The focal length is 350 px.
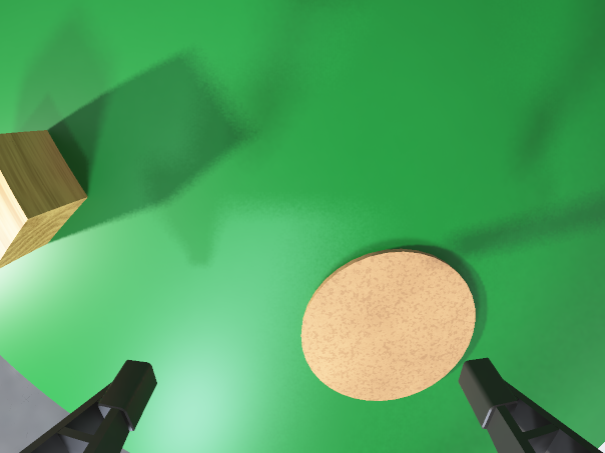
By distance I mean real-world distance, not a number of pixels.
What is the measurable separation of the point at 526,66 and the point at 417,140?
0.218ft

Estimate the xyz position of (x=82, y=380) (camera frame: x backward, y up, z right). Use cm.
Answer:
(-18.1, -10.1, -14.4)

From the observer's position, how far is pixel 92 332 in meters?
0.17

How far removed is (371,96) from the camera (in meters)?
0.13

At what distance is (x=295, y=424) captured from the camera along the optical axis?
7.04 inches

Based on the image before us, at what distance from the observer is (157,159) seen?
141 millimetres

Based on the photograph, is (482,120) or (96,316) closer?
(482,120)

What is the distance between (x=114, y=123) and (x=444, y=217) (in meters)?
0.15

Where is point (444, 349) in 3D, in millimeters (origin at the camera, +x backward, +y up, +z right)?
(-157, -62, 71)

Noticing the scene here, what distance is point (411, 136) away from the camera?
5.31 inches

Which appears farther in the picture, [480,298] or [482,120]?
[480,298]

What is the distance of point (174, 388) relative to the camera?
0.576ft

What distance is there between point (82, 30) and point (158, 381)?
0.19 metres

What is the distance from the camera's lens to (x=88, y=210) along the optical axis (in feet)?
0.49

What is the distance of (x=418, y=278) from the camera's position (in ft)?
0.48

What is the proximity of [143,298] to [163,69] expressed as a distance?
110 millimetres
